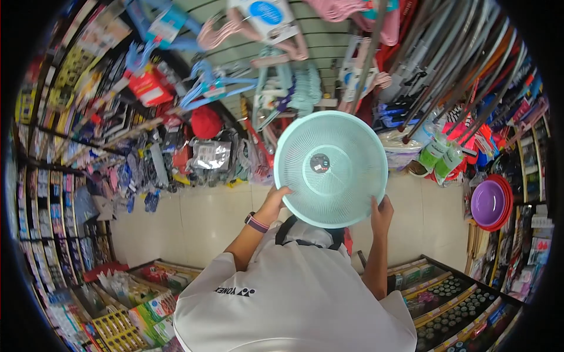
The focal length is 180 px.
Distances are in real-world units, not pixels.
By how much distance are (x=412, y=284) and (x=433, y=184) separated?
38.04 inches

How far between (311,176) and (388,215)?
0.266m

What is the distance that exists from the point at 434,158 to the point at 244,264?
1169 millimetres

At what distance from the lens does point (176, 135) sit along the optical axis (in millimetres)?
1015

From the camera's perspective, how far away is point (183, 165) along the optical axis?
1089 mm

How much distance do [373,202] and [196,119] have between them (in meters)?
0.816

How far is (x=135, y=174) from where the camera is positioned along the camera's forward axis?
128.5cm

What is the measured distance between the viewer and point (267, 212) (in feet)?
1.498

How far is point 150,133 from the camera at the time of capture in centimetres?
118.1

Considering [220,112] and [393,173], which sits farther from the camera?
[393,173]

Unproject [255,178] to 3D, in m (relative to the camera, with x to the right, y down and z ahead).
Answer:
(-0.207, -0.001, 1.346)

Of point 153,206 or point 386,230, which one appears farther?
point 153,206

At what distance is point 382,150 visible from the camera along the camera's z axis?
1.473 feet

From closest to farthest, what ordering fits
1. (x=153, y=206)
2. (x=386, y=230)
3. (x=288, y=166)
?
(x=386, y=230)
(x=288, y=166)
(x=153, y=206)

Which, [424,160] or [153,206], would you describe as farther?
[153,206]

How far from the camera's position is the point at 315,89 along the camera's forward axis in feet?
1.877

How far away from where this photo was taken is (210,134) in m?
0.888

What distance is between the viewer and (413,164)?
1.040 metres

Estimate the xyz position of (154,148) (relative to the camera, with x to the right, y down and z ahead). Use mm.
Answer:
(-1038, -243, 1183)

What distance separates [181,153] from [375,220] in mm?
1147

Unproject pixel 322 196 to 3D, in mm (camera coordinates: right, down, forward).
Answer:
(125, 57, 553)

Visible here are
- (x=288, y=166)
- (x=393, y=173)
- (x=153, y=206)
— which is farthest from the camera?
(x=153, y=206)

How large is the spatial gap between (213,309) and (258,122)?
2.442 ft
